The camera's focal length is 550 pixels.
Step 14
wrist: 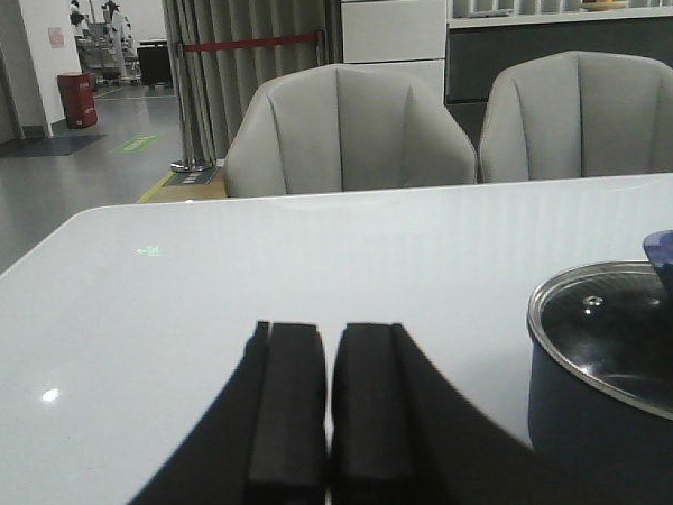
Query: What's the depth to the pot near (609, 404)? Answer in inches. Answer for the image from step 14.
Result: Its depth is about 10.6 in.
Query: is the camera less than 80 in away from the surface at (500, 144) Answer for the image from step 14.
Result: Yes
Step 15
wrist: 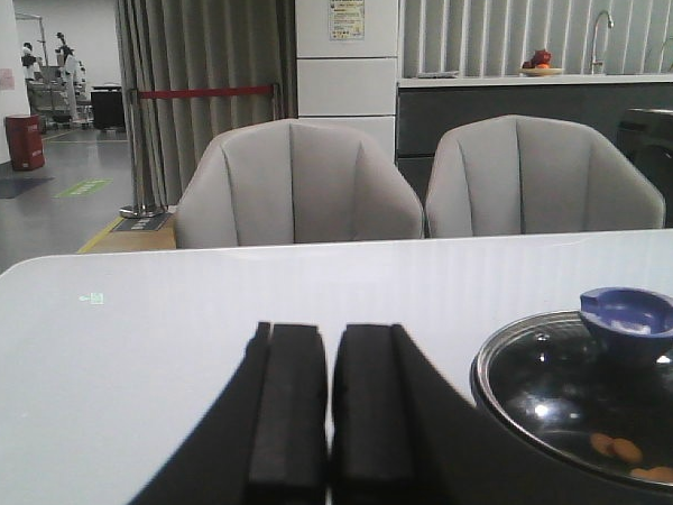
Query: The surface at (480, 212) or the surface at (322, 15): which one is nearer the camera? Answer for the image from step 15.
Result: The surface at (480, 212) is in front.
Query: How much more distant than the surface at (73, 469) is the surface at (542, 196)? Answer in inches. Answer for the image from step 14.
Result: Estimated 17.8 in.
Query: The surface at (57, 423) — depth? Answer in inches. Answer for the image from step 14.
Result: Maybe 15.7 in.
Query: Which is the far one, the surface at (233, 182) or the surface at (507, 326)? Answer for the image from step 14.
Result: My answer is the surface at (233, 182).
